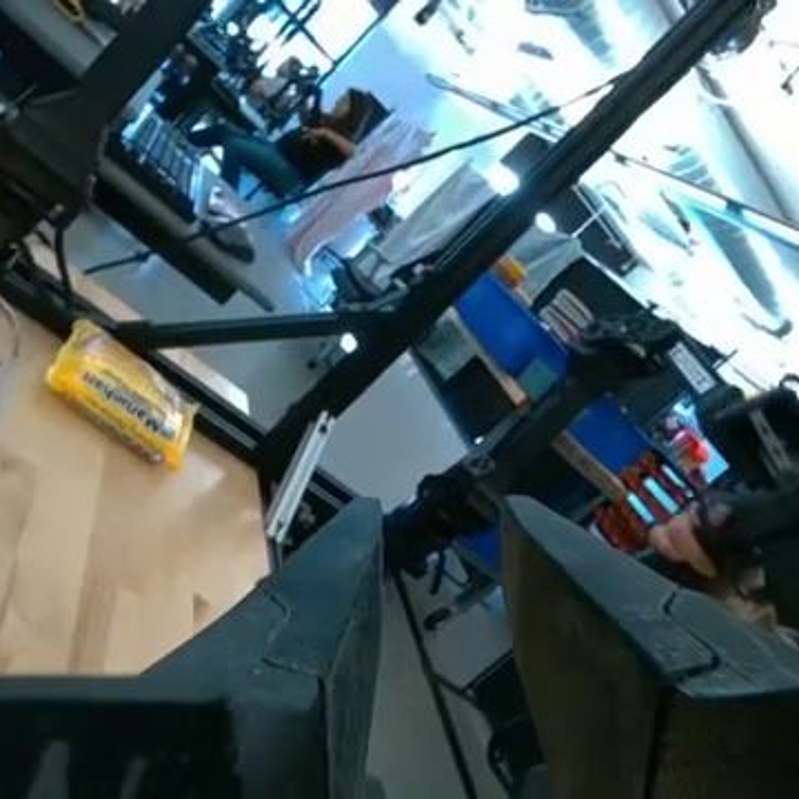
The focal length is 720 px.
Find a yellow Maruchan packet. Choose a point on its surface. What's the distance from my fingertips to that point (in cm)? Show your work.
Where the fingertips would meet: pixel (443, 532), depth: about 11.0 cm
Yellow Maruchan packet: pixel (100, 378), depth: about 63.1 cm
Forward = object depth - fingertip depth = 63.1 - 11.0 = 52.1 cm
Right of the fingertips: about -25.2 cm
Down from the fingertips: about -4.4 cm
Straight-line distance = sqrt(forward^2 + right^2 + down^2) = sqrt(52.1^2 + (-25.2)^2 + (-4.4)^2) = 58.0 cm
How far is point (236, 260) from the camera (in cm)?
112.3
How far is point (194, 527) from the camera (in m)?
0.63
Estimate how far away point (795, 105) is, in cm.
462.3
